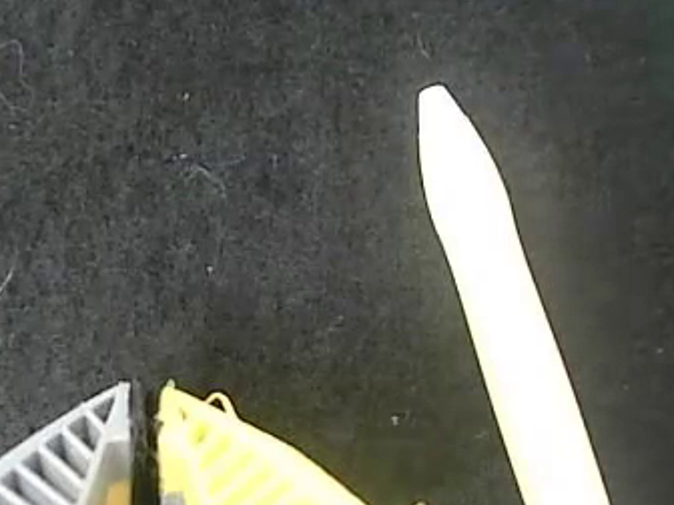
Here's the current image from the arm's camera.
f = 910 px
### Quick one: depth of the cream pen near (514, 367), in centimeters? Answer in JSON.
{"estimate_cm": 15.5}

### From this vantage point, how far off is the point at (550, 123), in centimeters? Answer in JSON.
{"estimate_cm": 17.7}

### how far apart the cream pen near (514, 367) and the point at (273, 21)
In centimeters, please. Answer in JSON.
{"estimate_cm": 8.0}

